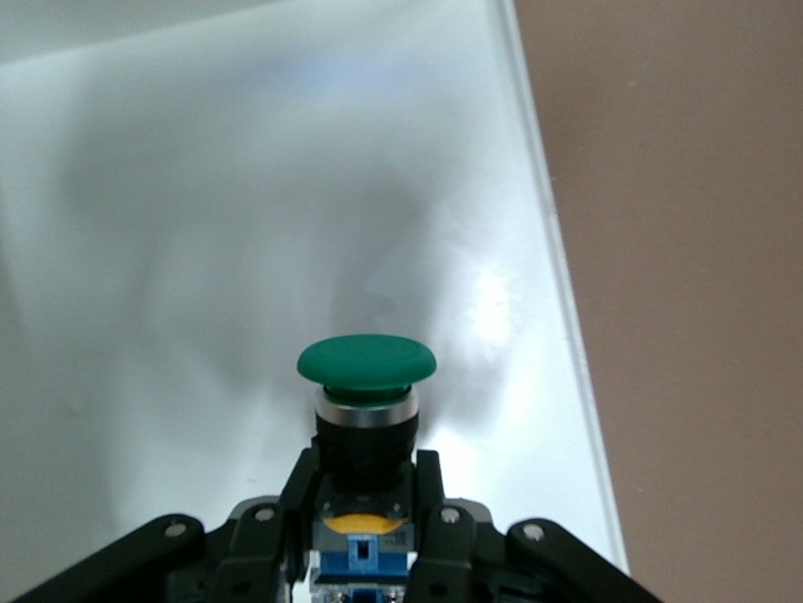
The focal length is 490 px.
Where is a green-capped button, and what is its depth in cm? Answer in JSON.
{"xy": [353, 363], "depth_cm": 13.7}
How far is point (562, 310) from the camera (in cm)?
19.4
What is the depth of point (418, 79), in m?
0.184
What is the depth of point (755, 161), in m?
0.195
